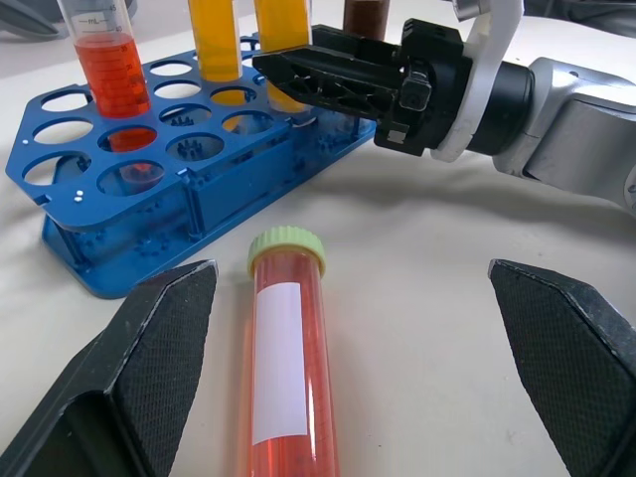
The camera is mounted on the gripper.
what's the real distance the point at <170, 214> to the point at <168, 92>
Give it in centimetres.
10.2 centimetres
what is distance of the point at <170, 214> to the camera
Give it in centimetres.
20.6 centimetres
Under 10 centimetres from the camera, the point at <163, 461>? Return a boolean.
true
